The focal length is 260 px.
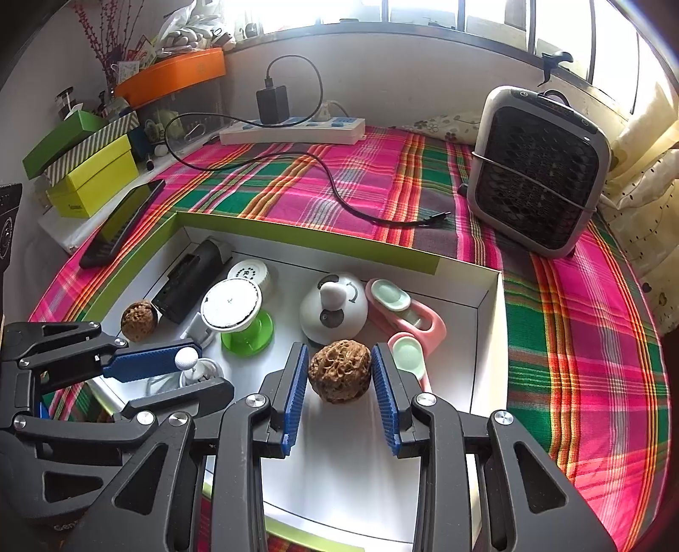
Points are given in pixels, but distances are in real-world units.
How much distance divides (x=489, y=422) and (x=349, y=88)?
540 millimetres

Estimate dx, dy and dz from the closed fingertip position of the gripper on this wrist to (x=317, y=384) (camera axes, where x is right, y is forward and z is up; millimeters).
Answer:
(-9, -25, -5)

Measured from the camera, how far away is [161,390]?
0.12 meters

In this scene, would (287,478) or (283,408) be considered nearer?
(283,408)

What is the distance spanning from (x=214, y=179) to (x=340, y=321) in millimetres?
277

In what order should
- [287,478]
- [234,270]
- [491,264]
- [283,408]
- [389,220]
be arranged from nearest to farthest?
[283,408] → [287,478] → [234,270] → [491,264] → [389,220]

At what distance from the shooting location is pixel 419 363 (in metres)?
0.11

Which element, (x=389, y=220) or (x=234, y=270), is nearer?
(x=234, y=270)

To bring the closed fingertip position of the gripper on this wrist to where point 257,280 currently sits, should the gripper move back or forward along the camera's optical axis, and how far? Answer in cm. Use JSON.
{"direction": "forward", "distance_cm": 2.0}

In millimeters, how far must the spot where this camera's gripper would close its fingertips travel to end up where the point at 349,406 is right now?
26

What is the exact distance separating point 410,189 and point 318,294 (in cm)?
16.9

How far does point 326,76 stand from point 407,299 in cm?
49.7

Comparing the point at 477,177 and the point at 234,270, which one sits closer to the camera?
the point at 234,270

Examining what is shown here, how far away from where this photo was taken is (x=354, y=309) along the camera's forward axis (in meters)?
0.13

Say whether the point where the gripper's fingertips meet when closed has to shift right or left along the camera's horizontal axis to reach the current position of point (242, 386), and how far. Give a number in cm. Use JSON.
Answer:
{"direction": "left", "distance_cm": 5.2}

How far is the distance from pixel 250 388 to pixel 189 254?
0.10 m

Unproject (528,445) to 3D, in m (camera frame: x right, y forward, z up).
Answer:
(0.055, 0.049, -0.046)

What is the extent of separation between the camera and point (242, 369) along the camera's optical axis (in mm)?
133

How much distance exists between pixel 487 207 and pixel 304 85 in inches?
18.02

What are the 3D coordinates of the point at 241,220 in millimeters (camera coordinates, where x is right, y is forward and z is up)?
(-65, 166, 44)

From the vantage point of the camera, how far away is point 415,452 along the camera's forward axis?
6.6 centimetres

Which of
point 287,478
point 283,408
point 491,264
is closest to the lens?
point 283,408

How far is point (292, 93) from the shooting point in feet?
1.44

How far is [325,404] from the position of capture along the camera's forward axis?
0.394ft

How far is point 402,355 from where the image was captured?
4.48 inches

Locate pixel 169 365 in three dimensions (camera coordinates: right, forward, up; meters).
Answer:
(-0.089, 0.113, -0.042)

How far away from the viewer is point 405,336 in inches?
4.70
